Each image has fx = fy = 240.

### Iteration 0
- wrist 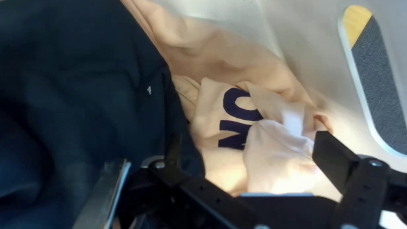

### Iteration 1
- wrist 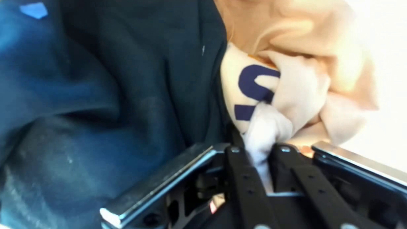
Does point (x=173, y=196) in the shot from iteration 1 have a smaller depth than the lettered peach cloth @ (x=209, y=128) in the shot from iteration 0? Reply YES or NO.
YES
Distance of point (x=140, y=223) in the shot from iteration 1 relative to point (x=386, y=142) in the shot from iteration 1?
306 millimeters
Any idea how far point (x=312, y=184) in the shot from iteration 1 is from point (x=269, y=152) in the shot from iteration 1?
42 millimeters
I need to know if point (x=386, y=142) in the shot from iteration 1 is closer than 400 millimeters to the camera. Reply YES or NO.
YES
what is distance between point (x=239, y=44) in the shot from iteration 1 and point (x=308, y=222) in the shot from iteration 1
148 millimeters
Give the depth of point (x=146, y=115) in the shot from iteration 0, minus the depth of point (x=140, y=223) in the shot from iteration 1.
103 millimeters
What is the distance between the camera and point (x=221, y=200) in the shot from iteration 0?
84 millimeters
